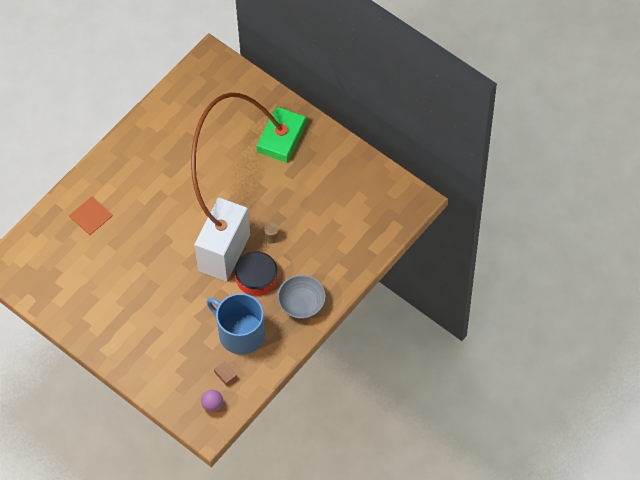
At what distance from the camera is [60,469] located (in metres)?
4.691

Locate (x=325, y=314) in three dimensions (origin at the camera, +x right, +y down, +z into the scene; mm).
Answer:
(11, 148, 3934)

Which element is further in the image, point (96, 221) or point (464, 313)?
point (464, 313)

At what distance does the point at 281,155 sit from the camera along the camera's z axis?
13.377 ft

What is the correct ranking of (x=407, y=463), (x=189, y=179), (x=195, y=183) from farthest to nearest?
(x=407, y=463) → (x=189, y=179) → (x=195, y=183)

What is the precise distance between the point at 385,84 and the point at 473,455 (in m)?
1.044

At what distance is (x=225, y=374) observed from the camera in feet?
12.655

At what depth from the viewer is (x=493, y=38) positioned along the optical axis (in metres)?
5.243

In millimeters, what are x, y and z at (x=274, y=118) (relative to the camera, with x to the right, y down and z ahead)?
(-93, -249, 4072)

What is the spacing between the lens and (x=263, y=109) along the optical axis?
13.260 ft

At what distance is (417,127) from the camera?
4148 mm

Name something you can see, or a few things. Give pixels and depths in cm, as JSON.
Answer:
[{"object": "bowl", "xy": [301, 296], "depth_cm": 394.9}, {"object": "block", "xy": [225, 373], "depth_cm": 385.8}]

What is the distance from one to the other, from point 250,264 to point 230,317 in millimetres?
114

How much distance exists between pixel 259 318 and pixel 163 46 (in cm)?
152.1

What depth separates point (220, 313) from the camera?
3.874m

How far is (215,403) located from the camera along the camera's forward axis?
3.808 meters

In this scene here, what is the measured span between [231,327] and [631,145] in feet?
5.161

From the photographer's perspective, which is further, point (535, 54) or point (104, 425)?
point (535, 54)
